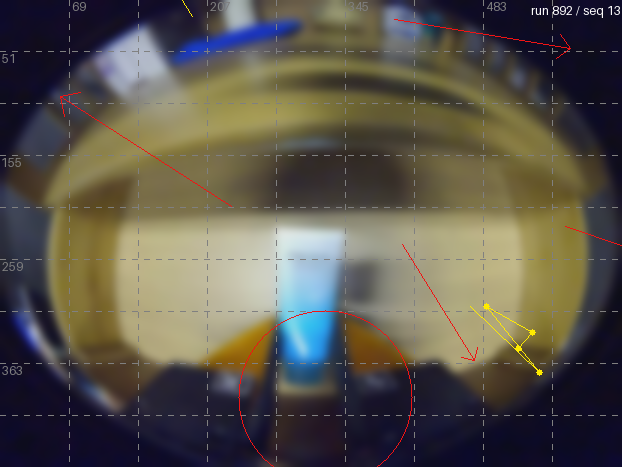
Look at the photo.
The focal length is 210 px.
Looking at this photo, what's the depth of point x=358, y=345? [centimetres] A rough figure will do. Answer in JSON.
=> {"value_cm": 9}
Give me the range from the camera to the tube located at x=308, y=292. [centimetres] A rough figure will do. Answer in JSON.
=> {"value_cm": 11}
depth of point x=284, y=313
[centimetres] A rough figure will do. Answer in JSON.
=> {"value_cm": 12}
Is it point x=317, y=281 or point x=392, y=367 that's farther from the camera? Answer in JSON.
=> {"value": "point x=317, y=281"}
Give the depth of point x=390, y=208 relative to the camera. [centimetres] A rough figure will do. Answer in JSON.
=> {"value_cm": 16}
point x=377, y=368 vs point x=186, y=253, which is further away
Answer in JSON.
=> {"value": "point x=186, y=253"}
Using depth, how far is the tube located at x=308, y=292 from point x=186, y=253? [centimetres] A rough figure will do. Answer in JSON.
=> {"value_cm": 12}
